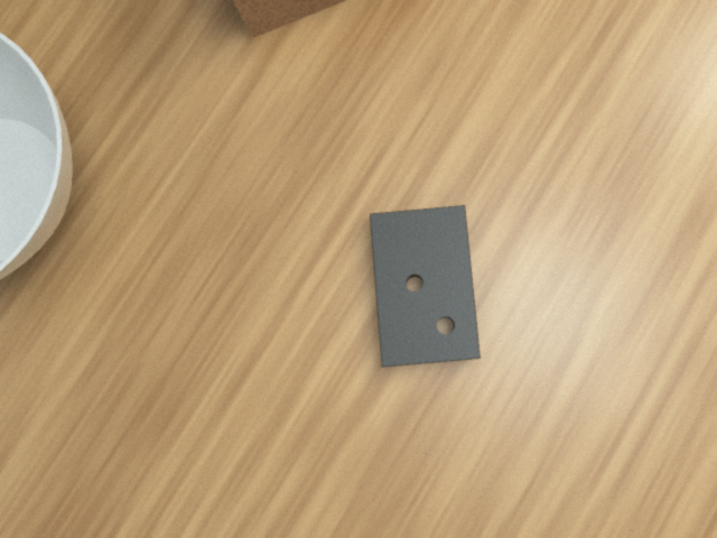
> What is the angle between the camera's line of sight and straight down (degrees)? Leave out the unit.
10
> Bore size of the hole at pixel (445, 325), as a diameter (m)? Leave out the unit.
0.007
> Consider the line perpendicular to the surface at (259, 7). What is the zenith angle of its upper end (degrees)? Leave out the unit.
90
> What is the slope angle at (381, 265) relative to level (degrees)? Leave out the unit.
0
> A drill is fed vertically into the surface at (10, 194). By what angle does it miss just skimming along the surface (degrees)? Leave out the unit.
90
